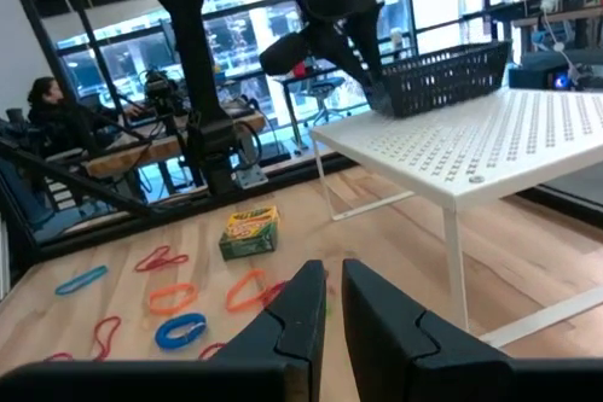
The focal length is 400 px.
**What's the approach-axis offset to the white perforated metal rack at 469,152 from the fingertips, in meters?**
0.195 m

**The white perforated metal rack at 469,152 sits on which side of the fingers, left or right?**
right

